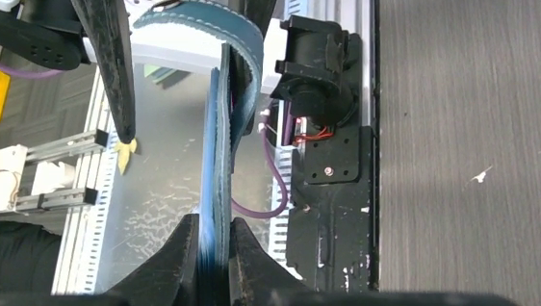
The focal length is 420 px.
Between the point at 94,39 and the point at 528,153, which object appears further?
the point at 528,153

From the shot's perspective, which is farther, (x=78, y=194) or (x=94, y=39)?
(x=78, y=194)

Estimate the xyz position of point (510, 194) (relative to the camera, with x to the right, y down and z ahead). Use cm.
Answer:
(22.7, 4.1, 42.2)

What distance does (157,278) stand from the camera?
8.3cm

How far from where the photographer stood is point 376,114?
0.53 metres

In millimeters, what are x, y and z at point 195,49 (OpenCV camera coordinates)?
(-72, -98, 395)

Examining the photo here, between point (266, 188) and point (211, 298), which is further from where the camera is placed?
point (266, 188)

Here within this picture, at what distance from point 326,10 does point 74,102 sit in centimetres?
220.7

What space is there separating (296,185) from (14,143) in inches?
109.31

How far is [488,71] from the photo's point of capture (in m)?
0.47

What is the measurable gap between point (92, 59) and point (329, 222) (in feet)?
1.05

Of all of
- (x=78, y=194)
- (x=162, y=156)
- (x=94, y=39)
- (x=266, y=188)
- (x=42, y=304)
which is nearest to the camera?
(x=42, y=304)

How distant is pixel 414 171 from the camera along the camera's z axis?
47.4 cm

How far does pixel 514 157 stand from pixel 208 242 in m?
0.41

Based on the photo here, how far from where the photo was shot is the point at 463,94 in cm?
47.5

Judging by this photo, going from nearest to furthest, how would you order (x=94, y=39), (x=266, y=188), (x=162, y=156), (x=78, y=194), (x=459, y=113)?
1. (x=94, y=39)
2. (x=459, y=113)
3. (x=266, y=188)
4. (x=162, y=156)
5. (x=78, y=194)

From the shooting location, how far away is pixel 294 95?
440 millimetres

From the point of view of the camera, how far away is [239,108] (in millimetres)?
145

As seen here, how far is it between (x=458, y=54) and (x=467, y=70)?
0.02 meters

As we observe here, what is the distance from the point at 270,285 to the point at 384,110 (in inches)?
18.06

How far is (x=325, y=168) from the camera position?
51.4cm

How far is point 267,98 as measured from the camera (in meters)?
0.61

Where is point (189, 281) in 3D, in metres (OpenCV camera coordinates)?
(-0.018, 0.028, 0.087)
